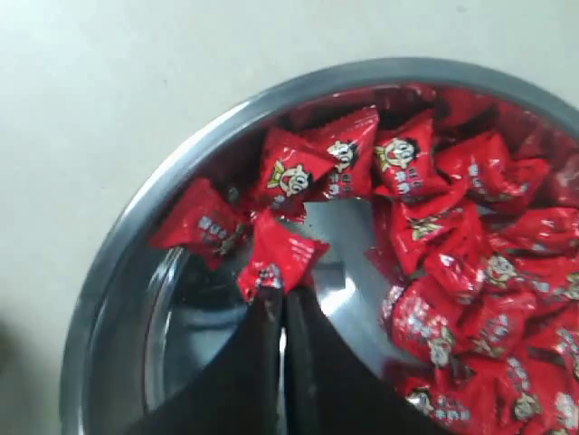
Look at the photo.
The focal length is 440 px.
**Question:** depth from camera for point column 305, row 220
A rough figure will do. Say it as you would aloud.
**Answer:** Nineteen centimetres

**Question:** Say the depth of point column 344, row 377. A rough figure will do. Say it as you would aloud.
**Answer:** Eight centimetres

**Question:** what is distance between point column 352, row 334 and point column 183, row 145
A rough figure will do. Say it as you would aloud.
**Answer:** Eleven centimetres

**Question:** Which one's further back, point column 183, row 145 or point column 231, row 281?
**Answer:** Point column 231, row 281

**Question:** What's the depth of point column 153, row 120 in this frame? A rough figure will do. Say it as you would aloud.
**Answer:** Seventeen centimetres

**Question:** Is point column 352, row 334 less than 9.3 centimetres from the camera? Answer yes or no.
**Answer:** No

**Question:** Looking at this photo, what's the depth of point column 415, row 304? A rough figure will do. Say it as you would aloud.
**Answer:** Eighteen centimetres

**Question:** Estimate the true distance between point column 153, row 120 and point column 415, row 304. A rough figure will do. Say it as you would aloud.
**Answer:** Twelve centimetres

